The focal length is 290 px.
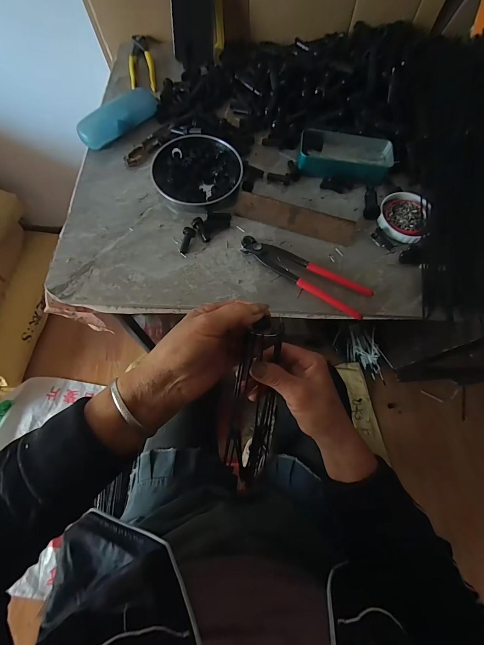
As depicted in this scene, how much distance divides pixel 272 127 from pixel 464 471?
130.2 centimetres

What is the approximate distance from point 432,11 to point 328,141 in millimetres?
377

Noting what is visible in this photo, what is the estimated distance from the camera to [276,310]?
0.41m

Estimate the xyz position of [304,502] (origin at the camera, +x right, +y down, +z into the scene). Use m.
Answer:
(0.098, 0.283, 0.457)

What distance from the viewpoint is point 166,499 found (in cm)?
45.7

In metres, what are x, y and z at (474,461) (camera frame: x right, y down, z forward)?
(0.855, 0.512, 1.069)

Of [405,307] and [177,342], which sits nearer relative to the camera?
[177,342]

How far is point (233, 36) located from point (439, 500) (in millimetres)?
1549

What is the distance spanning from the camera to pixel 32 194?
1142mm

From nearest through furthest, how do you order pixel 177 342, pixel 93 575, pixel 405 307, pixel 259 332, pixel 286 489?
pixel 177 342 < pixel 259 332 < pixel 93 575 < pixel 405 307 < pixel 286 489

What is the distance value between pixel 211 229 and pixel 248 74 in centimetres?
39.1

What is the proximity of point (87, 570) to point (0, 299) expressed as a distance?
1.03 metres

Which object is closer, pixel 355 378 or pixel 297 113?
pixel 297 113

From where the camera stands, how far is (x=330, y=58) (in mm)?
569

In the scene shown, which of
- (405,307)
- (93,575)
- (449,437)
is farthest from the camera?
(449,437)

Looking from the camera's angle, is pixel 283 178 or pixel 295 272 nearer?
pixel 295 272

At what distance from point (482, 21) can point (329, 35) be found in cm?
27.7

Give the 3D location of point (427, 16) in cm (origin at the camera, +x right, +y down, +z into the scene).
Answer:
(36.9, -60.9, 57.8)

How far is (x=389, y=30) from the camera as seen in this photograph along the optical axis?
56.1 cm

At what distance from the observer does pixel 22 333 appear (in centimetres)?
107.2

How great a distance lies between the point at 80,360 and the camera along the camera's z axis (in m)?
1.19

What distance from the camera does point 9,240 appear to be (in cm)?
102.6

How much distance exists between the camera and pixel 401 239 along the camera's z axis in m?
0.45
